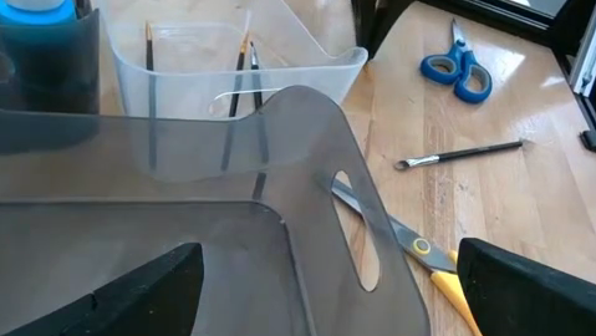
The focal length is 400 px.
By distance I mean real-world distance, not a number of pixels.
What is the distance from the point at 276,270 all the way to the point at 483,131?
0.840 ft

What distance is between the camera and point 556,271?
0.271ft

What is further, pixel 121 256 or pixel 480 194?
pixel 480 194

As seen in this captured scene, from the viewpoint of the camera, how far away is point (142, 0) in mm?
386

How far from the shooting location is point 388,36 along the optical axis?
470 millimetres

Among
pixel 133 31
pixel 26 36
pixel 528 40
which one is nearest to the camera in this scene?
pixel 26 36

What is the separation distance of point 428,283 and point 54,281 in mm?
203

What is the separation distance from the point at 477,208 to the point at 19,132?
0.299 m

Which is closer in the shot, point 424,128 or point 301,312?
point 301,312

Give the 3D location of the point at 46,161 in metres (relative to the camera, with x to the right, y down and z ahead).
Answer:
(-0.142, -0.004, 0.224)

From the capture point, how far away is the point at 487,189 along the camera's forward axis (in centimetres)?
31.7

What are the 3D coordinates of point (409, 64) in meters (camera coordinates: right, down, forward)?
(0.118, -0.110, 0.433)

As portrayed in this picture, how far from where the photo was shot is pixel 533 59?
1.744 ft

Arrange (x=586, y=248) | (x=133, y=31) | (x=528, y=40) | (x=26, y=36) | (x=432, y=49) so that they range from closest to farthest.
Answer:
(x=26, y=36) → (x=586, y=248) → (x=133, y=31) → (x=432, y=49) → (x=528, y=40)

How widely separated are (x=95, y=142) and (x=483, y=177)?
284 mm

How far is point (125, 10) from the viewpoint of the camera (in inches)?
14.38

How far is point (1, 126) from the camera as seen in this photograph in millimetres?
206

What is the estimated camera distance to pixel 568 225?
31.1 cm

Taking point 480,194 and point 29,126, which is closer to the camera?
point 29,126

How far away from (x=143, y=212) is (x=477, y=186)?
0.246 meters

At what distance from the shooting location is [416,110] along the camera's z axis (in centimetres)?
37.3

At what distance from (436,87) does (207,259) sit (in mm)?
301

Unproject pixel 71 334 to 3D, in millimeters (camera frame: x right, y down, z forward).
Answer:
(-34, 25, 59)
